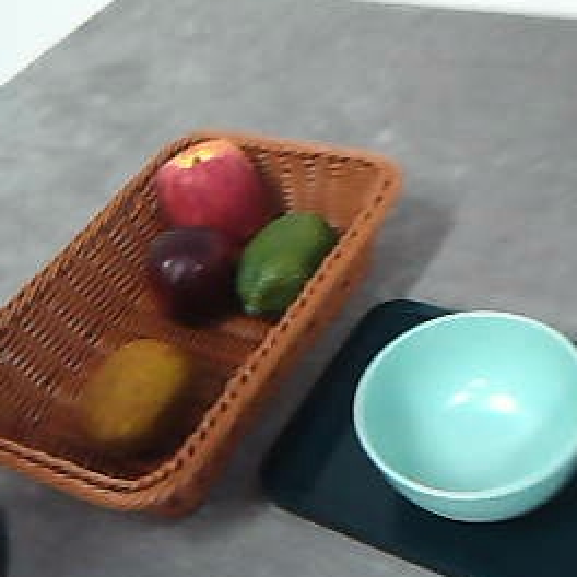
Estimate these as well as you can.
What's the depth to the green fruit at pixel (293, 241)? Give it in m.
0.606 m.

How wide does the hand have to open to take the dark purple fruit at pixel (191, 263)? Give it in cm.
5.4 cm.

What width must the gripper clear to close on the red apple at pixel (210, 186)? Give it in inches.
2.6 in.

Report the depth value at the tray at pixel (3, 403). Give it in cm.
60.0 cm.

